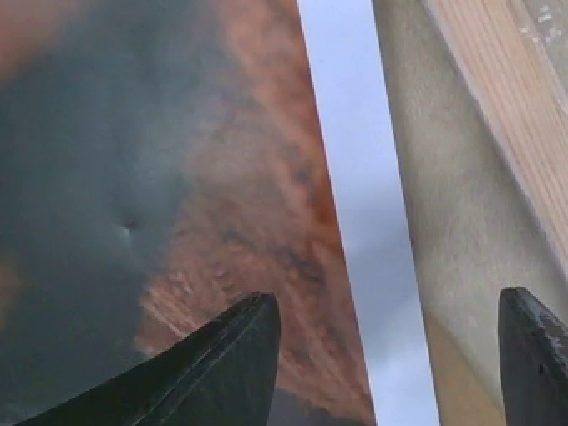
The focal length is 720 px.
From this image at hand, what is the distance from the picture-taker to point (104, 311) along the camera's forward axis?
18.9 cm

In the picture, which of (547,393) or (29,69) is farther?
(29,69)

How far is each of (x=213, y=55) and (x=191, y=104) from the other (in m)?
0.012

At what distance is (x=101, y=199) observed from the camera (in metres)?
0.180

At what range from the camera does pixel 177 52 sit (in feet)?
0.549

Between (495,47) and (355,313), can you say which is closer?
(495,47)

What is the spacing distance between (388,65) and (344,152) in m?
0.023

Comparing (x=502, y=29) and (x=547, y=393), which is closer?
(x=547, y=393)

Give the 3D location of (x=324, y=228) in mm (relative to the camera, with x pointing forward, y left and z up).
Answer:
(174, -10, -4)

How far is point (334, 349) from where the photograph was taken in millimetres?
184

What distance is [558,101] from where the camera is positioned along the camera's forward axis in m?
0.161

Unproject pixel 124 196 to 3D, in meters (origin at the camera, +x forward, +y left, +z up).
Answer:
(0.179, 0.036, 0.004)

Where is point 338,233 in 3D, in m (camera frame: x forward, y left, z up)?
(0.174, -0.014, -0.005)

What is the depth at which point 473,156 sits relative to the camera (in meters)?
0.168

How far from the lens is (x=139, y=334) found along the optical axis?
7.47 inches

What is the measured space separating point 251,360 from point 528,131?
0.284 feet

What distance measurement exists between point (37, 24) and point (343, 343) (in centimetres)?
10.2

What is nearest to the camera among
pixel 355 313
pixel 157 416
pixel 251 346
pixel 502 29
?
pixel 157 416

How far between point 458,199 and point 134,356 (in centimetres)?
9.0

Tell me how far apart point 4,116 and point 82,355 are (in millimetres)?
61

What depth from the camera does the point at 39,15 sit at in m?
0.169

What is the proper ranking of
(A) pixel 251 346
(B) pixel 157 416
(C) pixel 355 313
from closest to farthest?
1. (B) pixel 157 416
2. (A) pixel 251 346
3. (C) pixel 355 313

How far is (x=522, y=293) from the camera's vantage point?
134 mm
